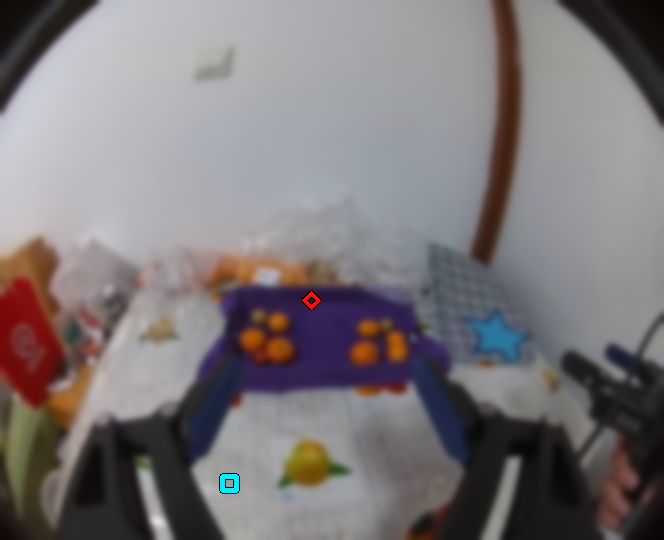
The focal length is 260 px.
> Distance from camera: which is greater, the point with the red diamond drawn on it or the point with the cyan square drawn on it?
the point with the red diamond drawn on it
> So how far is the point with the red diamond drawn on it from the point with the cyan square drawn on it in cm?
36.4 centimetres
